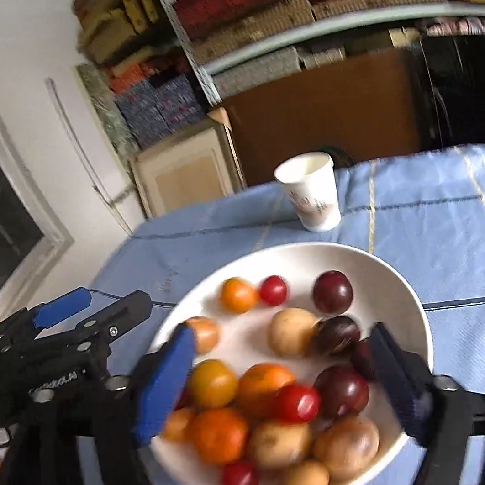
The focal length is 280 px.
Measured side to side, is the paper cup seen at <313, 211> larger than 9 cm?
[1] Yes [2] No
[2]

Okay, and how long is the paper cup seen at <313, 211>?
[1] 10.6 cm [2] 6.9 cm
[1]

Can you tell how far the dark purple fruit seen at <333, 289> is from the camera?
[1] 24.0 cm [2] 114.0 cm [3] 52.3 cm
[1]

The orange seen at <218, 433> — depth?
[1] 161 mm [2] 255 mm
[1]

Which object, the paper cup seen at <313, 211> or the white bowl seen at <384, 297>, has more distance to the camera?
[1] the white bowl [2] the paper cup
[2]

